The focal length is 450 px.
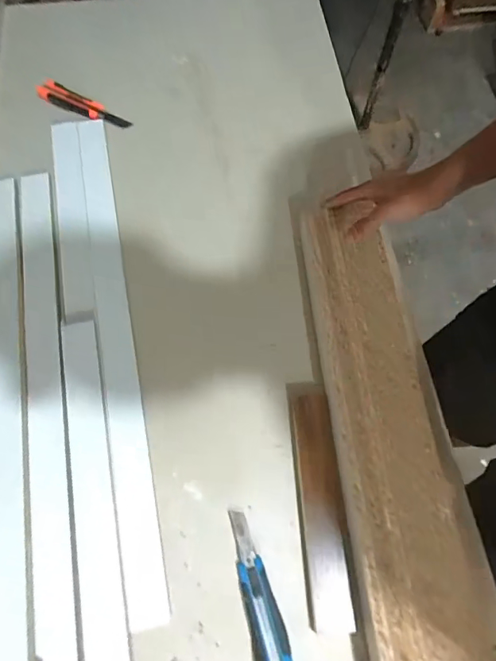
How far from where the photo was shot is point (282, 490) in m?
0.57

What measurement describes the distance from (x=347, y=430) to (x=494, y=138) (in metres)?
0.38

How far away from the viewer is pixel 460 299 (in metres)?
1.69

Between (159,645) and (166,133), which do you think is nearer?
(159,645)

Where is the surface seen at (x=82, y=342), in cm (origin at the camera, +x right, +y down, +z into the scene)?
(-22.1, 1.6, 60.1)

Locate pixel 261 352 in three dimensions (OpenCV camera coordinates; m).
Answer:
(0.019, 0.030, 0.616)

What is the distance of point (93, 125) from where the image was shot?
0.77m

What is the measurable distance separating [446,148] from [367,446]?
5.508 ft

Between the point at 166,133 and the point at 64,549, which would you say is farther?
the point at 166,133

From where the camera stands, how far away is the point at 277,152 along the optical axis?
0.84 meters

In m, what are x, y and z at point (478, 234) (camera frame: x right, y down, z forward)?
(0.834, -0.347, 1.630)

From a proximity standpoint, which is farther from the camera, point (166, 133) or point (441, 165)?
point (166, 133)

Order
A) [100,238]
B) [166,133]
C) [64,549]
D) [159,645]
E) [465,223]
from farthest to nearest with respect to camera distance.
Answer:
[465,223]
[166,133]
[100,238]
[64,549]
[159,645]

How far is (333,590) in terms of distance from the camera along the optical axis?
0.53m

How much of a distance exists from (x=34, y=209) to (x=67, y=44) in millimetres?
407

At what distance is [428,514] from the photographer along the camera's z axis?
0.51m

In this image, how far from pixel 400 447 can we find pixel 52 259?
1.768 feet

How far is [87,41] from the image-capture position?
2.801 feet

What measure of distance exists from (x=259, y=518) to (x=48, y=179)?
0.59 metres

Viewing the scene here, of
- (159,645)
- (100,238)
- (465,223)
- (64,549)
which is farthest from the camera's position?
(465,223)

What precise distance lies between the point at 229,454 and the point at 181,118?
0.58m

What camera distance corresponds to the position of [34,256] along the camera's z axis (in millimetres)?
655

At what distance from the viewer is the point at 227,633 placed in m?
0.51
